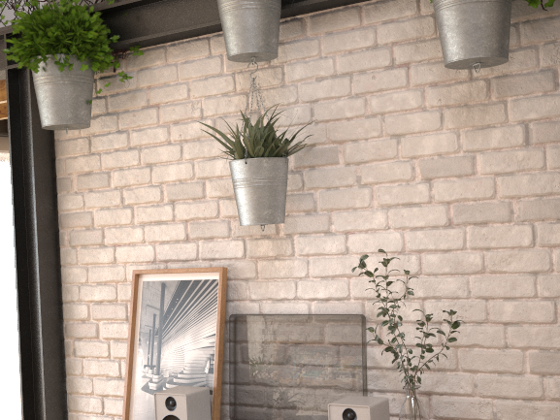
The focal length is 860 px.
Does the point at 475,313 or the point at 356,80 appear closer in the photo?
the point at 475,313

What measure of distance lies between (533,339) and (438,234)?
409 millimetres

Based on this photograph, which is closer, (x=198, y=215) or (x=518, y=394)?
(x=518, y=394)

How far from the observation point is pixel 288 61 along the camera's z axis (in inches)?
111

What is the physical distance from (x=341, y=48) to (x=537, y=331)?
1058 mm

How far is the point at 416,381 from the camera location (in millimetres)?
2463

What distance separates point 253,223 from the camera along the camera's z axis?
2621mm

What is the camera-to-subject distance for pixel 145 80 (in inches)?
125

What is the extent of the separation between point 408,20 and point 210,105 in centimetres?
79

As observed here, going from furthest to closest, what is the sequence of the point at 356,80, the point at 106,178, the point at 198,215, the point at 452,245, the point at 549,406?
1. the point at 106,178
2. the point at 198,215
3. the point at 356,80
4. the point at 452,245
5. the point at 549,406

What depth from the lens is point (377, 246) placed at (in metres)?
2.66

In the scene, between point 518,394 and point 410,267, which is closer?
point 518,394

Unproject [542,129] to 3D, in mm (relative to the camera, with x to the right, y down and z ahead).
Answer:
(732, -225, 2367)

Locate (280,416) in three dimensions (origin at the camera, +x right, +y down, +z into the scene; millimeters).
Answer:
(4, 674, 2821)

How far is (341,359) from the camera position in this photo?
271 centimetres

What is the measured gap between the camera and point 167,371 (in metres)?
3.01

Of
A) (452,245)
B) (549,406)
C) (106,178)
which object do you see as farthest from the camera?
(106,178)

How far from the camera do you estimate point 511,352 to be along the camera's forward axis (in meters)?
2.43

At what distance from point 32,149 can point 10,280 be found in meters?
2.46

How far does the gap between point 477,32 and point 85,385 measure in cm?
206

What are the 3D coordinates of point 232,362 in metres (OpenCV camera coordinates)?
(-0.16, 0.52, 2.93)

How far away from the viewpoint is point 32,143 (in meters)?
3.37

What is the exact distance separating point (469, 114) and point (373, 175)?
1.18 feet
